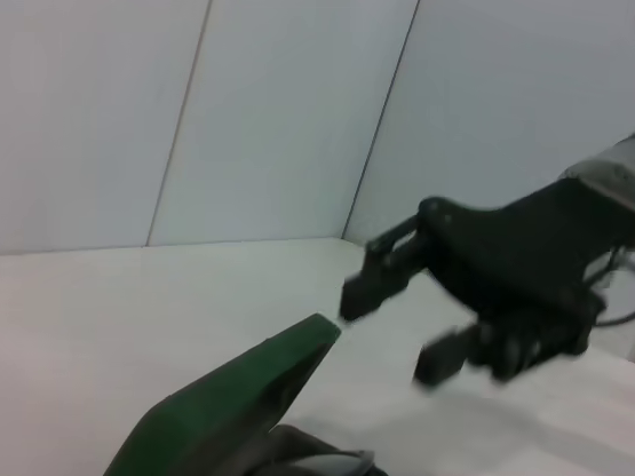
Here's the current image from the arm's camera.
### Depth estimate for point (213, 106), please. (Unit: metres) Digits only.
0.641

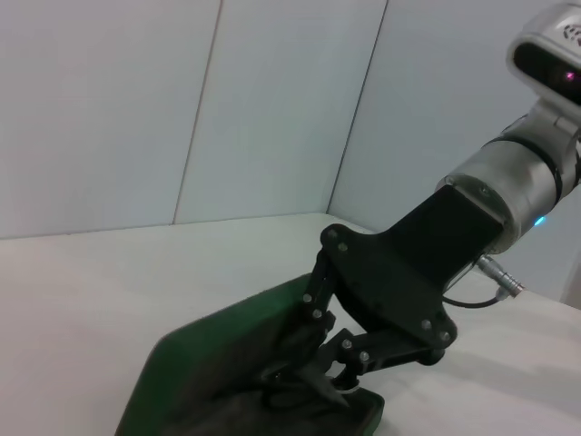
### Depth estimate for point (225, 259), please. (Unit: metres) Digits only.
0.588

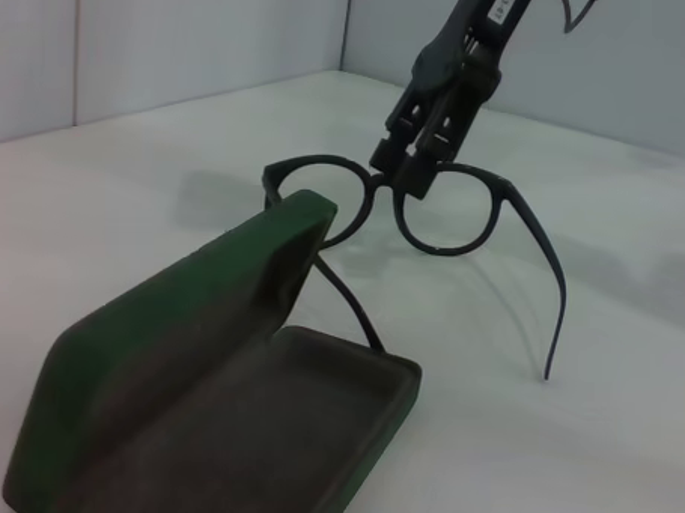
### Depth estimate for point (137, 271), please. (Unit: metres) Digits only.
0.465

